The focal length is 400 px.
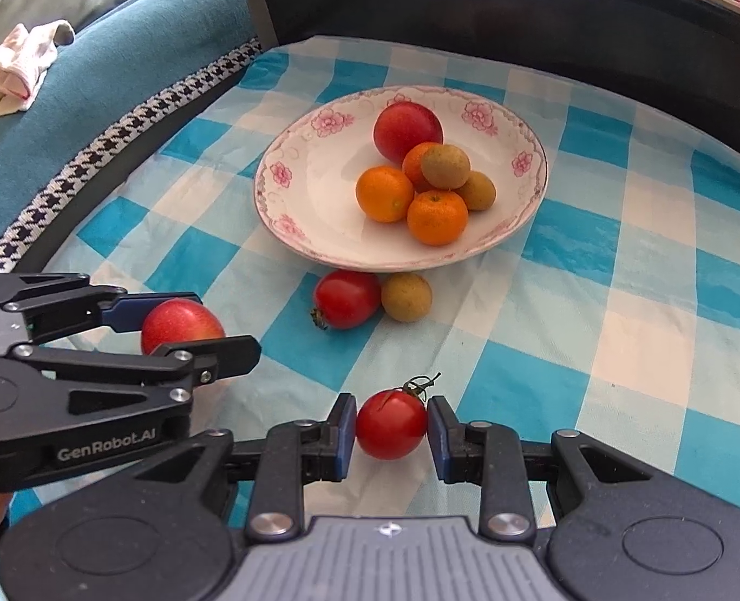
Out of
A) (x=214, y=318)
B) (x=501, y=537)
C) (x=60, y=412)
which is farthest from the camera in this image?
(x=214, y=318)

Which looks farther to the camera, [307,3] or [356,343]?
[307,3]

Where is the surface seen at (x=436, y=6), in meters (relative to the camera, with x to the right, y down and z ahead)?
(0.053, -0.251, 0.274)

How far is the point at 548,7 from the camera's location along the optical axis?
228mm

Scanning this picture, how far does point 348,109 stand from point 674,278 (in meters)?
0.263

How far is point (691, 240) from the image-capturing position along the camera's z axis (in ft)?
0.663

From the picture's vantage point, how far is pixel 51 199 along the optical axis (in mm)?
251

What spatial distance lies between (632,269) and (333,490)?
0.205 meters

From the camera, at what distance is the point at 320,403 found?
0.196 metres

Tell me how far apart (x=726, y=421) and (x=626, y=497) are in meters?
0.162

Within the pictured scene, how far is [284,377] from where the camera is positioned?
8.18 inches

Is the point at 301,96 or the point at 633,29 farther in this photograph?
the point at 301,96

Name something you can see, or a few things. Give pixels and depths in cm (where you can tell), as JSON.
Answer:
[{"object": "crumpled cloth", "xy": [17, 61]}, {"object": "small red tomato", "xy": [391, 423], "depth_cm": 13.3}, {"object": "teal sofa", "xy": [87, 60], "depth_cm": 25.2}]

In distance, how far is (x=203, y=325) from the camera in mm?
174

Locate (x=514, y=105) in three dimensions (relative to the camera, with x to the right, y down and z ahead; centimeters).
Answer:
(12.2, -16.8, 30.1)

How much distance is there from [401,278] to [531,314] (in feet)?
0.237

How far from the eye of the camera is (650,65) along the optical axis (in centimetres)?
21.9

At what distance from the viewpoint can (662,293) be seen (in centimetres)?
18.9
